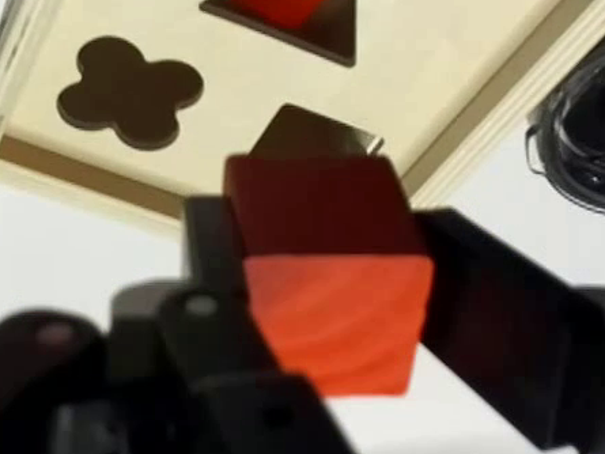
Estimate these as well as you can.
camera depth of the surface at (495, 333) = 14 centimetres.
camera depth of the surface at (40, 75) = 28 centimetres.
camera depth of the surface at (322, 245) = 16 centimetres.
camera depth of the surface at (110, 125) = 30 centimetres.
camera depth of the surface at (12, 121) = 29 centimetres.
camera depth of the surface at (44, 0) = 25 centimetres.
